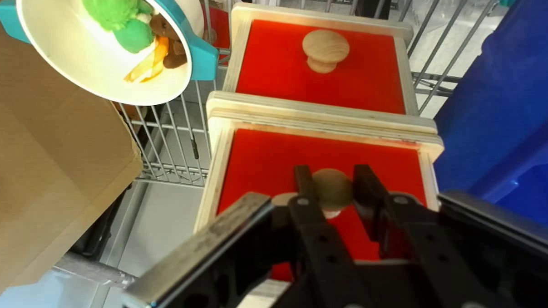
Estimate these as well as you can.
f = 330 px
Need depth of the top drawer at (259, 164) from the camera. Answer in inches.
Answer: about 7.5 in
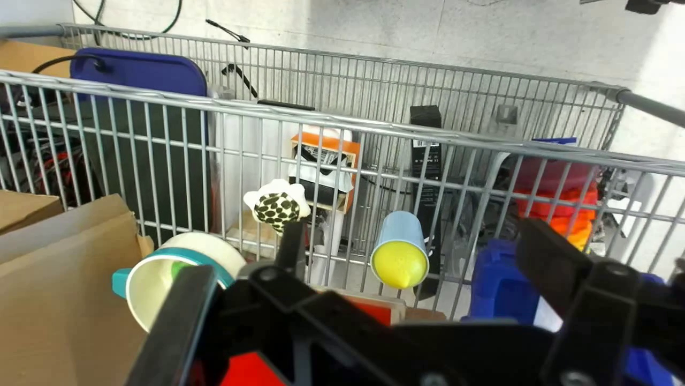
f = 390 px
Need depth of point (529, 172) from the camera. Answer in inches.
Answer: about 29.2 in
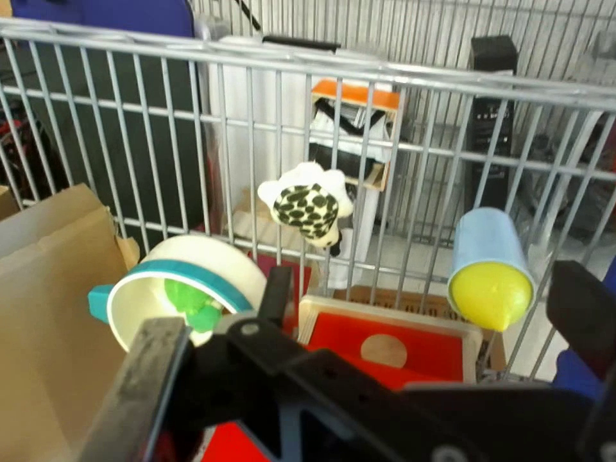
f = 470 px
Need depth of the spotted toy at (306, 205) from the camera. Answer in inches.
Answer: about 11.9 in
